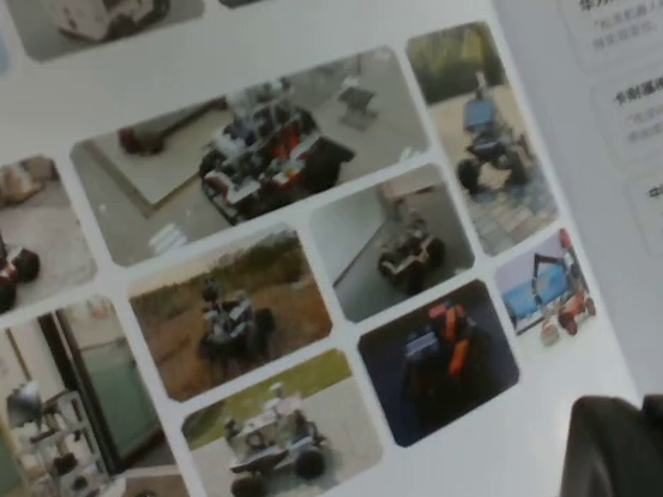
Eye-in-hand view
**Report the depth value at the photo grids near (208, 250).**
around 0.190 m

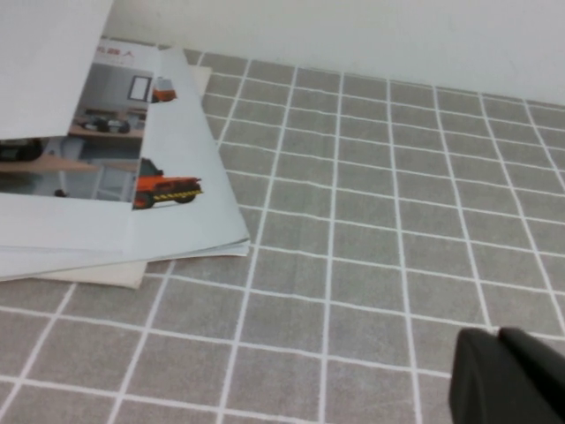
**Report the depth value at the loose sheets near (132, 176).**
around 0.373 m

